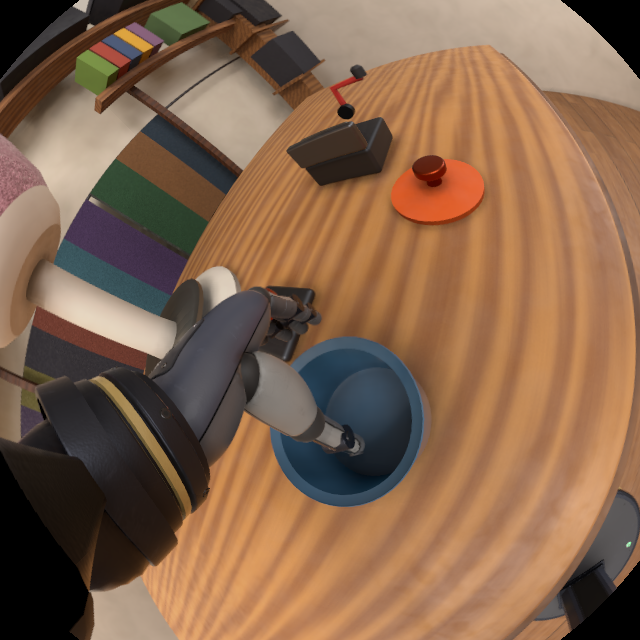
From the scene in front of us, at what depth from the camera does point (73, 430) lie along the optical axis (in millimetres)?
29

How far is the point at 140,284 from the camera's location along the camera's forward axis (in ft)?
3.747

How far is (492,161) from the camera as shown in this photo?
24.4 cm

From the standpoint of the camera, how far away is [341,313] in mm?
309

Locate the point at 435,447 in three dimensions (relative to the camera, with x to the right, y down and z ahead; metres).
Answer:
(0.108, 0.119, 0.186)

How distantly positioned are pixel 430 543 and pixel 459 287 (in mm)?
267

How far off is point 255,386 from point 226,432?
0.024m

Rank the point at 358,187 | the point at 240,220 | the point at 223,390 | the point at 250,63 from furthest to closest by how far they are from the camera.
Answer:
the point at 250,63 → the point at 240,220 → the point at 358,187 → the point at 223,390

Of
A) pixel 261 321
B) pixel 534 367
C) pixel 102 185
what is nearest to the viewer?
pixel 261 321

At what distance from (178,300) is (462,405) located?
0.621 m

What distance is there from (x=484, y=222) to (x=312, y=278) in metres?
0.258

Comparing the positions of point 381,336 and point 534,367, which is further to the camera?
point 381,336

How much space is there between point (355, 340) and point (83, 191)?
1.780m

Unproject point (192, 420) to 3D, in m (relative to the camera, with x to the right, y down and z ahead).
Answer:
(-0.040, 0.032, 0.064)

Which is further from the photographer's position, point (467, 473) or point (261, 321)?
point (467, 473)

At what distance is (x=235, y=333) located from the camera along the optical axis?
0.098 m

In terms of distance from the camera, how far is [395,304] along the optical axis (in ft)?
0.881

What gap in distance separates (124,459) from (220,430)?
0.120 feet

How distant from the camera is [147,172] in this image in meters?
1.005

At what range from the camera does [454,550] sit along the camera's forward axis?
12.6cm

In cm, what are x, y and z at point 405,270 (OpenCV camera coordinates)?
(10.4, -6.0, 27.6)

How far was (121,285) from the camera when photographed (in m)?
1.050

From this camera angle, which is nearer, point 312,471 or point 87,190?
point 312,471
